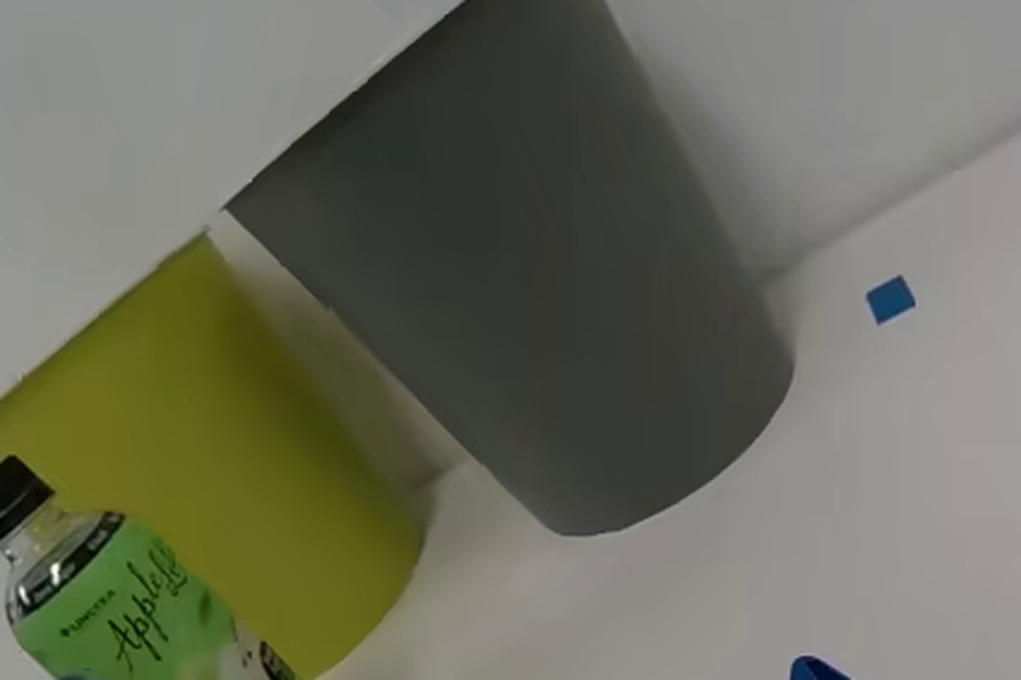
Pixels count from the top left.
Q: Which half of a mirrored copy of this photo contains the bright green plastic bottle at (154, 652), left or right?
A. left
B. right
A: B
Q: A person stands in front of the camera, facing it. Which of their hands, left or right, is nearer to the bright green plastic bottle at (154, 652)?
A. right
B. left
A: A
